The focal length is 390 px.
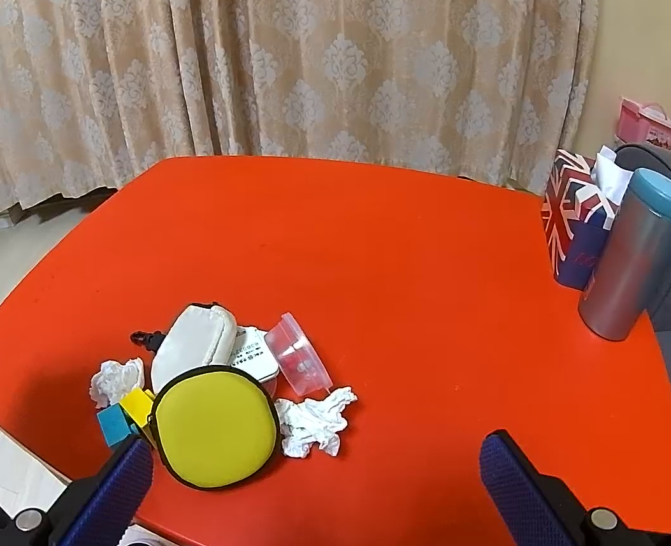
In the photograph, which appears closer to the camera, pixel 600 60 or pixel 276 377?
pixel 276 377

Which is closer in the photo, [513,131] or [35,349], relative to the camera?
[35,349]

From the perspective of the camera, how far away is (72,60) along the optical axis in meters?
1.015

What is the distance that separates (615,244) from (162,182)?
601 mm

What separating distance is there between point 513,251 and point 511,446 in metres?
0.369

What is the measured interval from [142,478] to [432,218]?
1.417 feet

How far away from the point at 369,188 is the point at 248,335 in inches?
12.25

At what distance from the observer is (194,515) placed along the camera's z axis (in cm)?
20.1

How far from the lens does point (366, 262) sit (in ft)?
1.304

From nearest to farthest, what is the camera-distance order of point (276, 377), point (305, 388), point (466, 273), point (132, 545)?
point (305, 388)
point (276, 377)
point (466, 273)
point (132, 545)

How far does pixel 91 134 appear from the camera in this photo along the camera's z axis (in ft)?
3.944

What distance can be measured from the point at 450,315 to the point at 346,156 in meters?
1.022

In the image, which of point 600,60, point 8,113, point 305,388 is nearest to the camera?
point 305,388

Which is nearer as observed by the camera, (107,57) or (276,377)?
(276,377)

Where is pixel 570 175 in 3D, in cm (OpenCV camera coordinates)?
(25.8, -11.5, 36.8)

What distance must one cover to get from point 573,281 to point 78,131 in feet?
5.255

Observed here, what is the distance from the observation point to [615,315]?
0.978ft

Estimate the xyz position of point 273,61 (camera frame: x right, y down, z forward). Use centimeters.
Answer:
(-17.9, -65.6, 107.1)

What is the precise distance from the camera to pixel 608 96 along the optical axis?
3.408 feet

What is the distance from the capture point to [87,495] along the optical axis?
6.6 centimetres

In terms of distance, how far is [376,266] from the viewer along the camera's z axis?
39.1 cm

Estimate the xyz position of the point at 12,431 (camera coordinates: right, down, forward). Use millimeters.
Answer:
(-280, 126, 232)

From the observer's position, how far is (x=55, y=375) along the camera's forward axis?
0.282 meters
